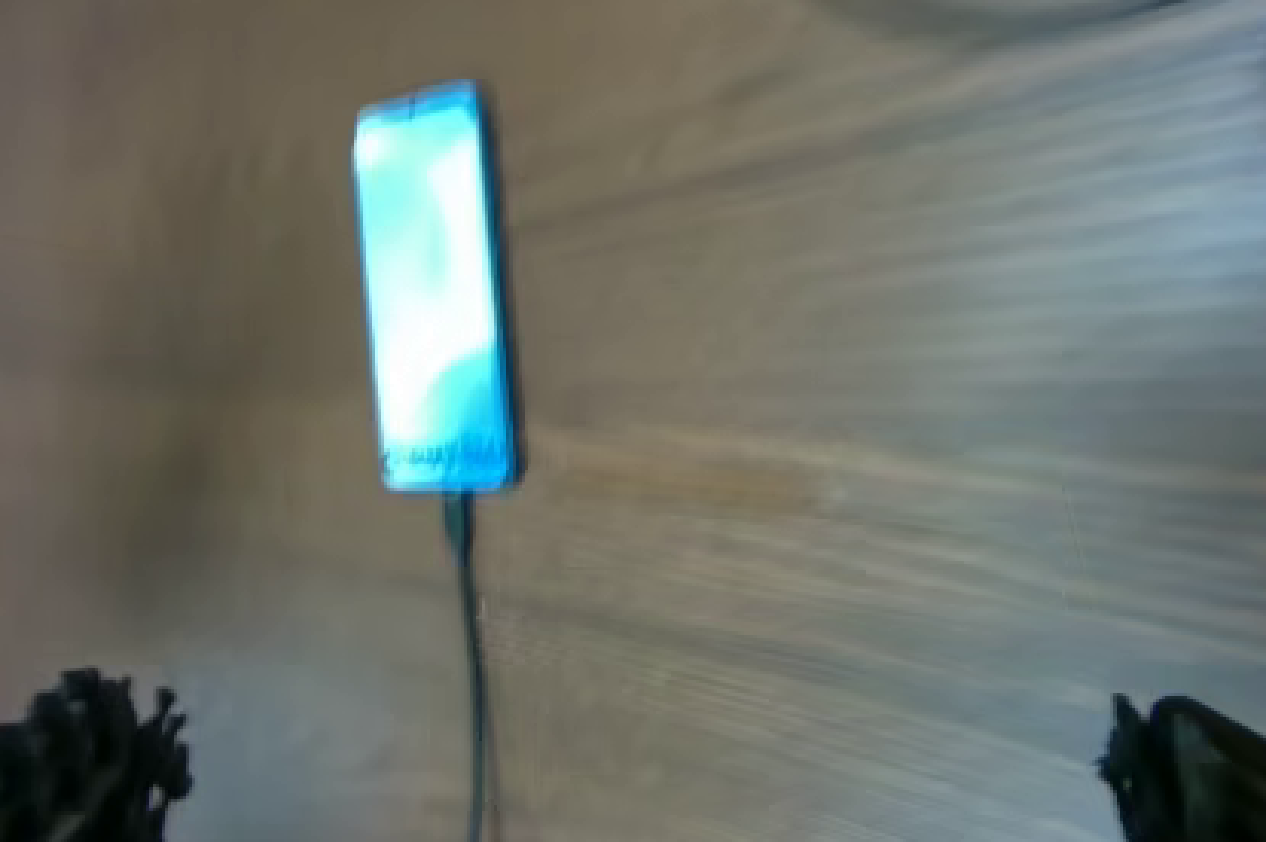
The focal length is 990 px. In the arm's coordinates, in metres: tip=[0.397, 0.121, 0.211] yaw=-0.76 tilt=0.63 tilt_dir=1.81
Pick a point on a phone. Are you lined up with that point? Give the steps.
Phone: at (422, 166)
Spot straight below the gripper: (1072, 434)
Gap right in the image ≈ -0.252 m
Gap up in the image ≈ 0.088 m
Image right, in the arm's axes = (cos(yaw), sin(yaw)) = (cos(-0.76), sin(-0.76)) = (0.725, -0.689)
Image up, in the arm's axes = (-sin(yaw), cos(yaw)) = (0.689, 0.725)
Move = gap right * image right + gap up * image up = -0.252 * (0.725, -0.689) + 0.088 * (0.689, 0.725) = (-0.122, 0.237) m
Goal = tip + move = (0.397, 0.121) + (-0.122, 0.237) = (0.275, 0.358) m
Length of the move = sqrt((-0.122)^2 + 0.237^2) = 0.267 m
Lined up (within 0.02 m)? 0.267 >= 0.02, so no
